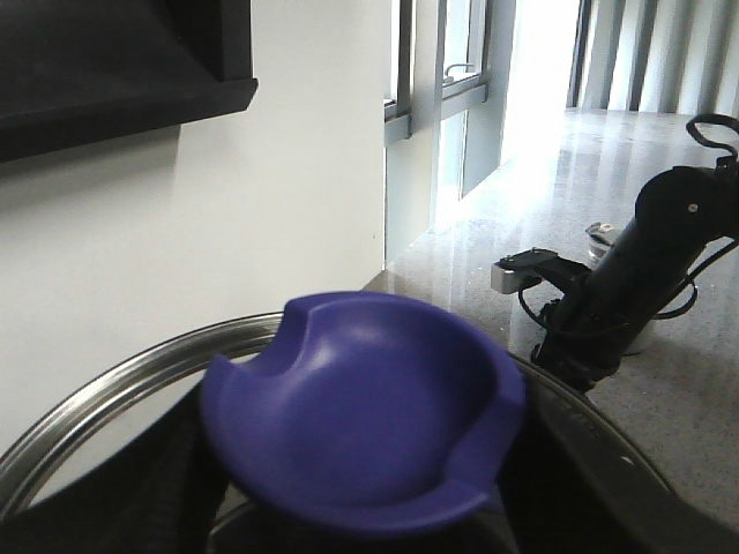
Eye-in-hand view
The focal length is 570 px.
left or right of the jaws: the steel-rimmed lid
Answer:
left
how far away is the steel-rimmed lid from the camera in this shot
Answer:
approximately 169 mm
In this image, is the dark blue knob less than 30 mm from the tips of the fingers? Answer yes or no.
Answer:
yes
